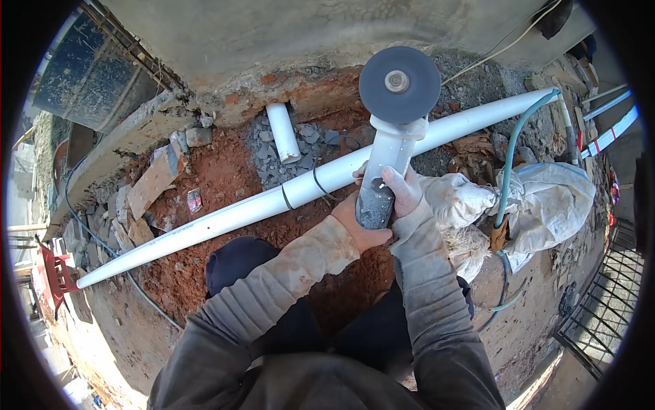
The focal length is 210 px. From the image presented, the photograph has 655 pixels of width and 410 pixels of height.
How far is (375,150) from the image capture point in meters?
0.27

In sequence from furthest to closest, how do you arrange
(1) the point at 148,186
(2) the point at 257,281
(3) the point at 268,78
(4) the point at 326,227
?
(1) the point at 148,186, (3) the point at 268,78, (4) the point at 326,227, (2) the point at 257,281

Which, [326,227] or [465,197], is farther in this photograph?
[465,197]

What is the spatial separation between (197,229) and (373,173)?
69.2cm

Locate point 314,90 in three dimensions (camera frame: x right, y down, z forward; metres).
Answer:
(-0.061, -0.470, 0.758)

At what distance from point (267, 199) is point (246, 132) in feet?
1.41

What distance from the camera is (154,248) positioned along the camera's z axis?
677 mm

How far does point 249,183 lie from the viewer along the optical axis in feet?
2.80

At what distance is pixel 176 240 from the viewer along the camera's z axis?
67.0 cm

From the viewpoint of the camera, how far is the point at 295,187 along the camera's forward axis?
0.62 metres

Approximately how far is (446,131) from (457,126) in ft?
0.17

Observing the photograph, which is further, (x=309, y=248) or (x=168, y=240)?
(x=168, y=240)

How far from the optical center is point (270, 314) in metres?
0.26

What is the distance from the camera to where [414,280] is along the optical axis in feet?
0.96

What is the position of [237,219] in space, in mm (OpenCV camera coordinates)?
(-317, 44, 672)

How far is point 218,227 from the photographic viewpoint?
2.187 ft

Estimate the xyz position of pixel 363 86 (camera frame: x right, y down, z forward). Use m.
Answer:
(0.043, -0.151, 0.233)

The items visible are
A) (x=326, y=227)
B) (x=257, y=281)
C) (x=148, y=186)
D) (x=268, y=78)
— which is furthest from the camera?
(x=148, y=186)

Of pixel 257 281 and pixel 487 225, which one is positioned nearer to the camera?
pixel 257 281

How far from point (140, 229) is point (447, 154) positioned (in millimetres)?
1403

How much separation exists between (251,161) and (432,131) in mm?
769

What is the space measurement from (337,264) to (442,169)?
0.61m

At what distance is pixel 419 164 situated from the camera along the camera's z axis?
2.282ft
